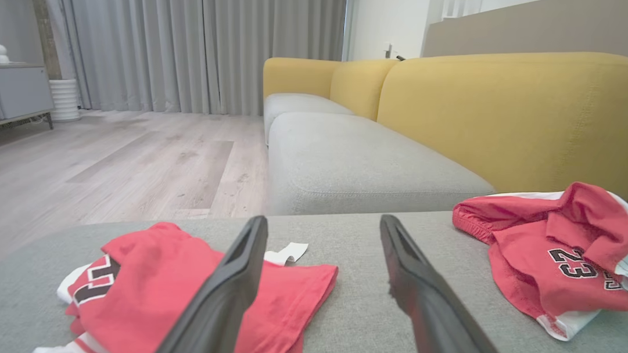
What's the range from the camera to point (x=341, y=147) in metres? Round it.

0.83

Of point (x=10, y=83) and point (x=305, y=45), which one is farther from the camera?

point (x=305, y=45)

Point (x=443, y=346) — depth in metres? Round it.

0.06

Compare the depth of point (x=618, y=167) and point (x=492, y=141). Which is farther?

point (x=492, y=141)

